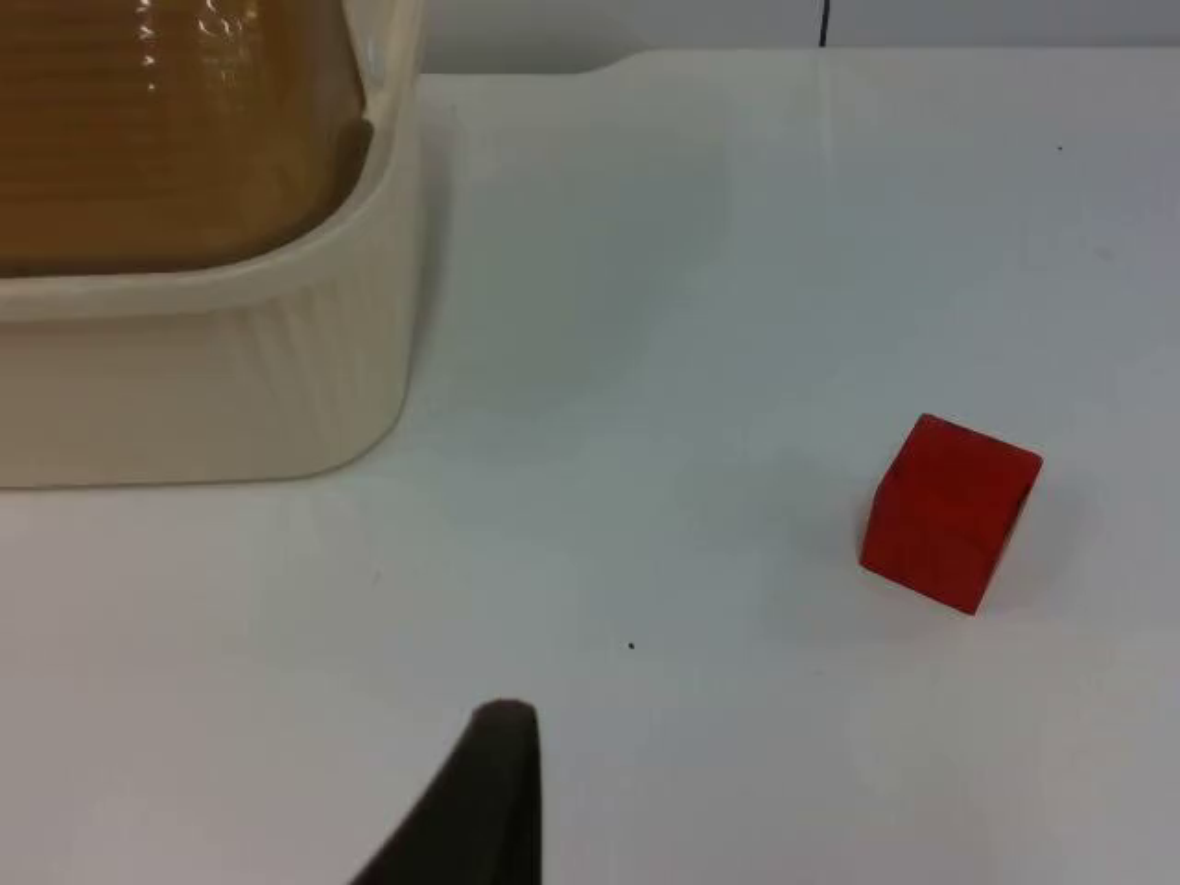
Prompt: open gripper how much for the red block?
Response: The true width of the red block is 5.0 cm.

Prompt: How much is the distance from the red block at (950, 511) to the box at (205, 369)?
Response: Measured in 3D, the distance from the red block to the box is 28.9 cm.

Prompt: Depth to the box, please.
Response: Along the camera's viewing axis, the box is 43.9 cm out.

